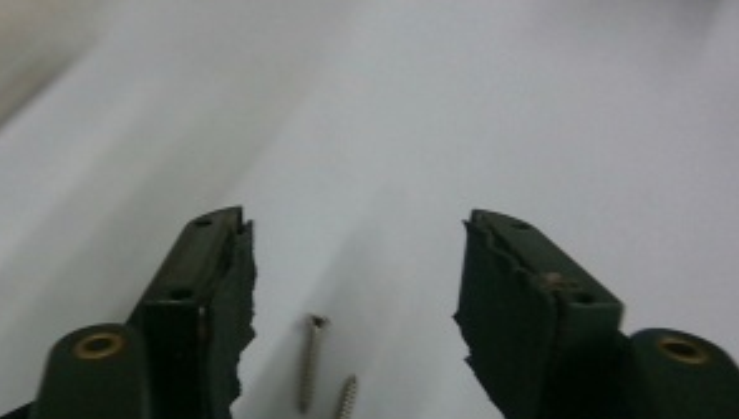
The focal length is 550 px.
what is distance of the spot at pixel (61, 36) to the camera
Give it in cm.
16.8 centimeters
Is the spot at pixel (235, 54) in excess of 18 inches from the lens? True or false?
false
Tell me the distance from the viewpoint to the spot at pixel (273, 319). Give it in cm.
14.4 centimeters
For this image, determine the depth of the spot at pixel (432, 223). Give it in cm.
17.2 centimeters
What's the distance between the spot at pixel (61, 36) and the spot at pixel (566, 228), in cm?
17.4 centimeters
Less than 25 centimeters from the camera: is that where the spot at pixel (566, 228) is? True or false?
true
